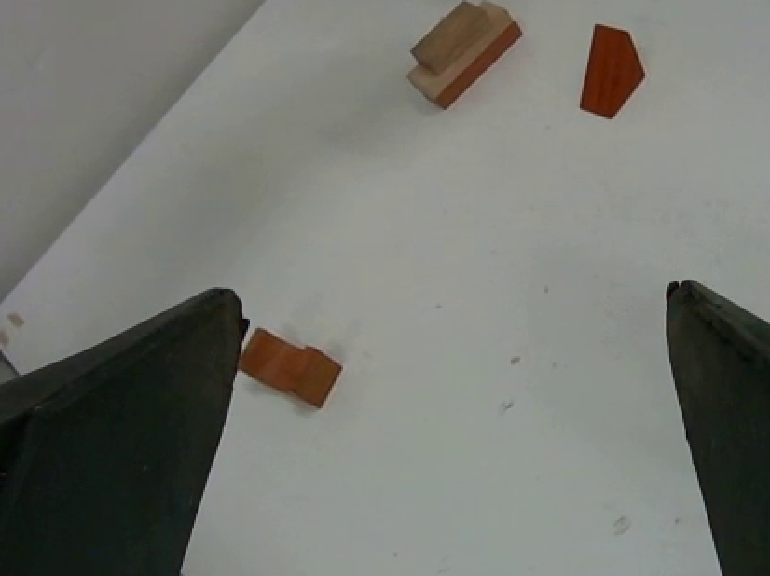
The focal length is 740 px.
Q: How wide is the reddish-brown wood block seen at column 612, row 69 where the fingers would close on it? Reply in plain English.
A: From the image, the width of the reddish-brown wood block seen at column 612, row 69 is estimated at 3.6 cm.
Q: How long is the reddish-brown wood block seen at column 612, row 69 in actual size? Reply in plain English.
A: The estimate for the length of the reddish-brown wood block seen at column 612, row 69 is 5.7 cm.
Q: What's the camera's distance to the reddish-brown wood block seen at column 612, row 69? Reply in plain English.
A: The camera's distance to the reddish-brown wood block seen at column 612, row 69 comes out to 48.7 cm.
